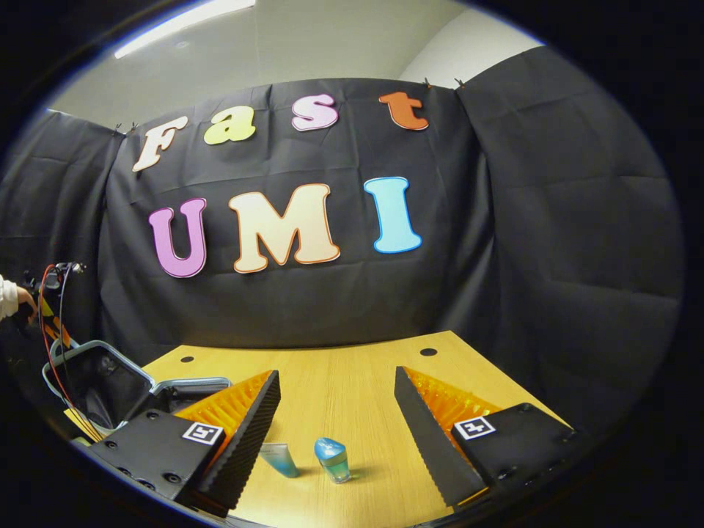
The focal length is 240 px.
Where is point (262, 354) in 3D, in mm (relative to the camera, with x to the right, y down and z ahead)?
(-311, 359, 721)

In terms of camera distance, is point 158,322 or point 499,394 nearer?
point 499,394

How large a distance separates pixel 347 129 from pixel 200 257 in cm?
80.9

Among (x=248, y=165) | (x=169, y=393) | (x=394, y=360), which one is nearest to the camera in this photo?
(x=169, y=393)

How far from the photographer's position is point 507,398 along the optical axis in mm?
359

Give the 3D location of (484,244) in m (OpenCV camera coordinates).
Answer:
(0.541, -0.093, 0.848)

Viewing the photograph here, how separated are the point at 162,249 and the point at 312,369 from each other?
0.733 meters

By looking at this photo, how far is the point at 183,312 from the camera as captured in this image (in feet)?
2.306

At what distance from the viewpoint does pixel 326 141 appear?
81.4 centimetres

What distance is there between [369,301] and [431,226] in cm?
37.8

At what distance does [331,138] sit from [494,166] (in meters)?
0.714

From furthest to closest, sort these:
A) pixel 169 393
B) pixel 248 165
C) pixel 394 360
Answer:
pixel 248 165, pixel 394 360, pixel 169 393

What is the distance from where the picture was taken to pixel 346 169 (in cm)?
81.5

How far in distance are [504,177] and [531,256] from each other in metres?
0.383

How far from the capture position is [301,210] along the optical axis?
775 millimetres

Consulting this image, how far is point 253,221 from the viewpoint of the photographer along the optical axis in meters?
0.749

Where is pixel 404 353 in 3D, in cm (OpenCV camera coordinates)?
(17.2, 32.4, 69.0)

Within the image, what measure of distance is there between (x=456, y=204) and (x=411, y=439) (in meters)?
0.867

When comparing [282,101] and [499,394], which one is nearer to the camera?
[499,394]

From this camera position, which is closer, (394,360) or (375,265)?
(394,360)

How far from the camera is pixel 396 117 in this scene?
2.876 feet

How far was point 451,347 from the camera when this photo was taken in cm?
68.2

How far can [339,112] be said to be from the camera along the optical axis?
0.826 metres
